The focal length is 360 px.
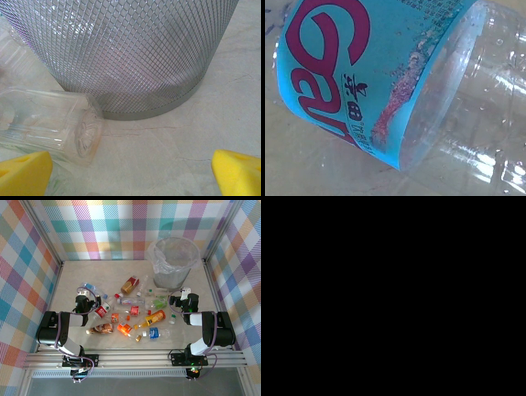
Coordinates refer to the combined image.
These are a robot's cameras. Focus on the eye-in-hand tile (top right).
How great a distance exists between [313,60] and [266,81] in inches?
1.00

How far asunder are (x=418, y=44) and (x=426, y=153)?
34 mm

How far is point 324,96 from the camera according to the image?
0.116 meters

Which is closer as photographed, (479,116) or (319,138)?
(479,116)

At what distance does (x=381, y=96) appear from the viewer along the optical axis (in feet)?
0.348

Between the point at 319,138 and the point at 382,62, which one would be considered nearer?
the point at 382,62

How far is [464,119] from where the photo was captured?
105mm

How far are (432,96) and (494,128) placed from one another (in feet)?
0.069

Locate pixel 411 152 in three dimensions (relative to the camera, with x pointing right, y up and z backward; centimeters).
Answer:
(0.5, -1.7, -11.3)

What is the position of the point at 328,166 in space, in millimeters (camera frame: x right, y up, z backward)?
(-28, -29, -158)

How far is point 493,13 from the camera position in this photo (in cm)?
11.6

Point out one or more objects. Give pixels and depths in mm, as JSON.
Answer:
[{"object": "turquoise label", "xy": [379, 56], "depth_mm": 105}]

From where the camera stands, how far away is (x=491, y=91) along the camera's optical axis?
0.348 ft

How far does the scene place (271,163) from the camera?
0.160m

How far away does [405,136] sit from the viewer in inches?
4.31

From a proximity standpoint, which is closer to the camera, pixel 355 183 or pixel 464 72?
pixel 464 72

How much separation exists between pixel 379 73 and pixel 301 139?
0.253ft

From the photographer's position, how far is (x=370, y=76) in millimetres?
106
